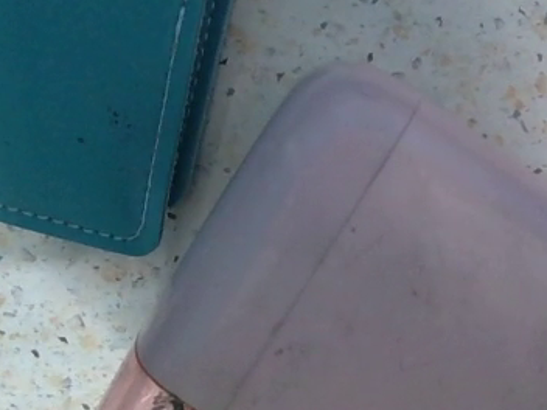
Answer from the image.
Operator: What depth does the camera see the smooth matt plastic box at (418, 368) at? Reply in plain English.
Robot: Maybe 7.5 cm.
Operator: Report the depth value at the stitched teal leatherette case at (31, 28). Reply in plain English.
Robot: About 11.0 cm from the camera.
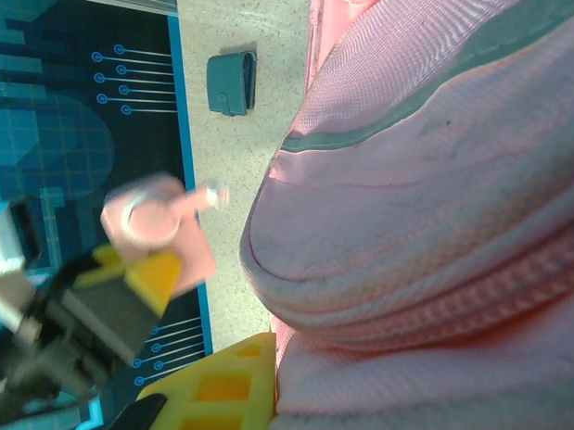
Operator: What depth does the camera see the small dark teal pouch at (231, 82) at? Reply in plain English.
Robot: Maybe 47.3 cm.
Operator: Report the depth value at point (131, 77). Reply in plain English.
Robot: About 69.3 cm from the camera.
